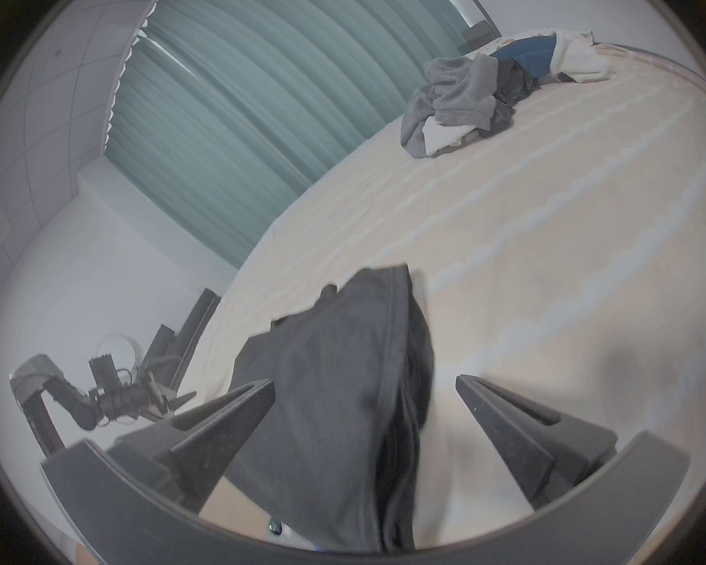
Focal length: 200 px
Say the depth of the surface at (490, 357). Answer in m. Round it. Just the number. 0.10
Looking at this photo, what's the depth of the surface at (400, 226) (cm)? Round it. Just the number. 24
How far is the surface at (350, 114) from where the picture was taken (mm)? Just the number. 1175
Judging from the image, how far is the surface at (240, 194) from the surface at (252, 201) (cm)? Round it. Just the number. 14
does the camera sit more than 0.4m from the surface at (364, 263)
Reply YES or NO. NO
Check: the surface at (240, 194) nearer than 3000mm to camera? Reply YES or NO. YES
